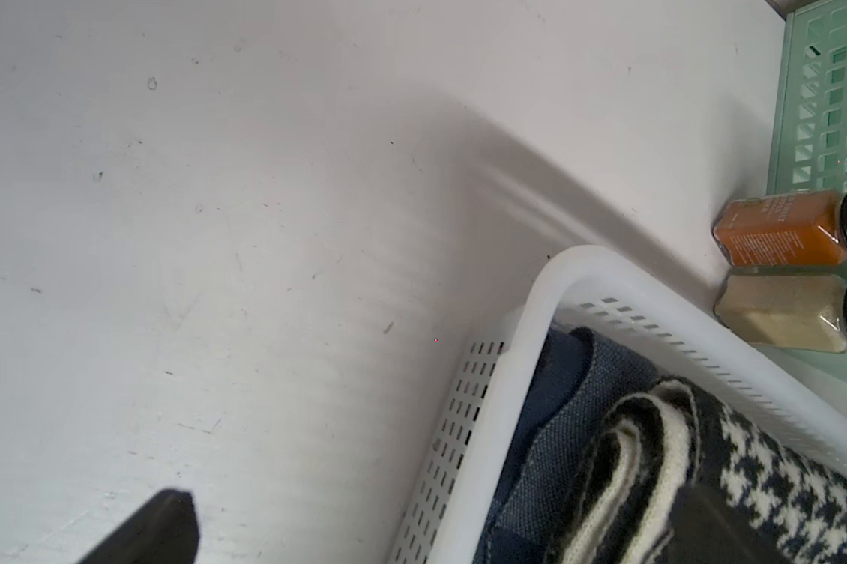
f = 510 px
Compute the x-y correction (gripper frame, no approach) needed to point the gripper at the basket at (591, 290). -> To line the gripper up with the basket at (591, 290) in its own frame, it should move 78 millimeters to the right and 55 millimeters down.
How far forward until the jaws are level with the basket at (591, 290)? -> Still 149 millimeters.
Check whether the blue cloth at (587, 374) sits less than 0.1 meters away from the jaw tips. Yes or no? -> no
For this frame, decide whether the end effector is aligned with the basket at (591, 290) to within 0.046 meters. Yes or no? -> no
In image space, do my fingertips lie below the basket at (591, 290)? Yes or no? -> Yes.
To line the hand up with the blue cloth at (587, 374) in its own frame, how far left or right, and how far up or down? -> Go 81 millimeters to the right and 104 millimeters down.
